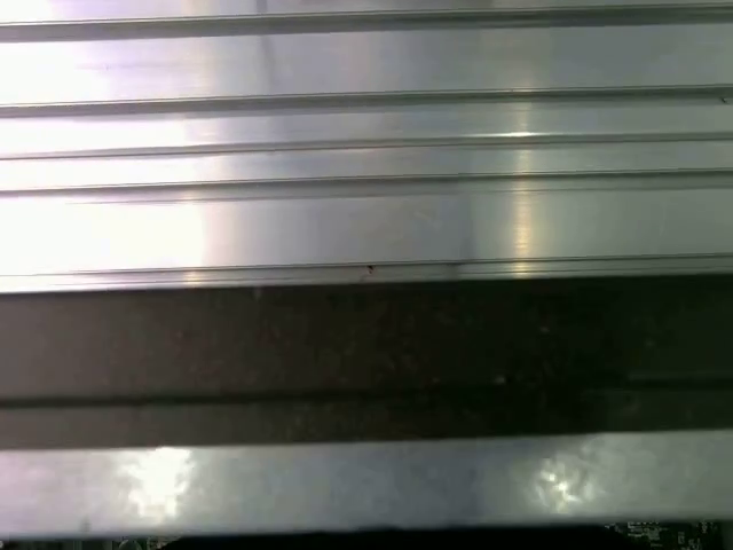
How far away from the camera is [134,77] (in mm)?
210

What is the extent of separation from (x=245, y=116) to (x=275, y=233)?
0.184 ft

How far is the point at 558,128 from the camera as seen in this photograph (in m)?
0.212

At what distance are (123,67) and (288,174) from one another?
0.305 ft

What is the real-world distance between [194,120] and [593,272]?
203 mm

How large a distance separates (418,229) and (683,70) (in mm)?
146

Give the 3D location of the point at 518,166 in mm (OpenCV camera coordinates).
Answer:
(72, -54, 213)

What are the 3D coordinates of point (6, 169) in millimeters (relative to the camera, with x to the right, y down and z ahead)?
(-170, -52, 211)

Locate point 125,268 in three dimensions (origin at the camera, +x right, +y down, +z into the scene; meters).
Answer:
(-0.117, -0.006, 0.218)

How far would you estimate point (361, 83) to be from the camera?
0.693 feet

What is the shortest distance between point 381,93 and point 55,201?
16.3cm

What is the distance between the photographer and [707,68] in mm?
214

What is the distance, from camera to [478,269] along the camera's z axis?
0.219 m

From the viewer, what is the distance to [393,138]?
21.2 centimetres

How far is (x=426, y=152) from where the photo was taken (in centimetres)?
21.3

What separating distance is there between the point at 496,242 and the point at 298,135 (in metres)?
0.108

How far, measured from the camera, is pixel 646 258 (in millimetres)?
219

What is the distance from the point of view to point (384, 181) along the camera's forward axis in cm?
21.4
